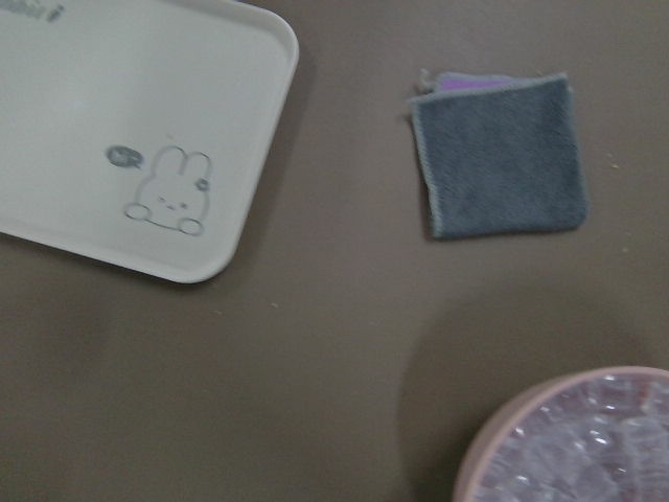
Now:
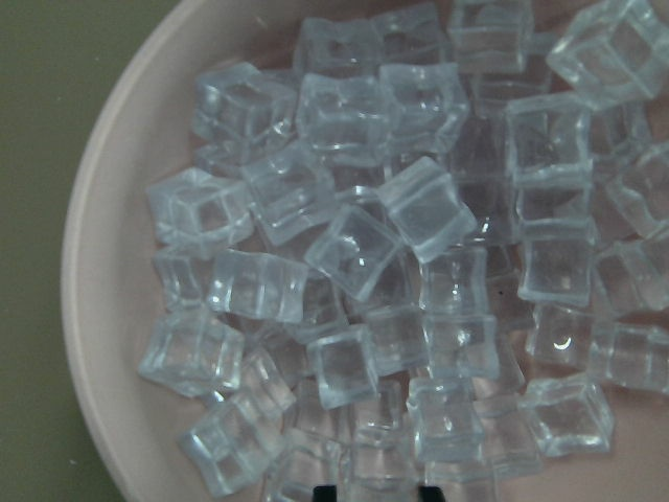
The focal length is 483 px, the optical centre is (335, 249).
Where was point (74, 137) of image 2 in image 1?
[353, 444]
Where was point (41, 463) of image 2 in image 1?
out of view
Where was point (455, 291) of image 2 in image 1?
out of view
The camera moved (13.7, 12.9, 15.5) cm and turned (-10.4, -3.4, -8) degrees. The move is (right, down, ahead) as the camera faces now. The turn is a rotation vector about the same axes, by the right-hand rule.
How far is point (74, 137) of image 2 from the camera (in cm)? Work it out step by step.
In image 1: (353, 444)
Lens distortion: small
Without the rotation = (353, 444) rotated by (10.4, 3.4, 8) degrees = (360, 351)
Parallax in x = 360 - 74 = 286 px
Pixels from centre = 360 - 335 = 25 px
Depth = (focal length * move right - pixels from centre * move ahead) / parallax = (483 * 13.7 - 25 * 15.5) / 286 = (6617.1 - 387.5) / 286 = 6229.6 / 286 = 21.8 cm
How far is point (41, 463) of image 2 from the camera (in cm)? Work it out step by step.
In image 1: out of view, so can't triangulate
Depth by eye ≈ 22.6 cm
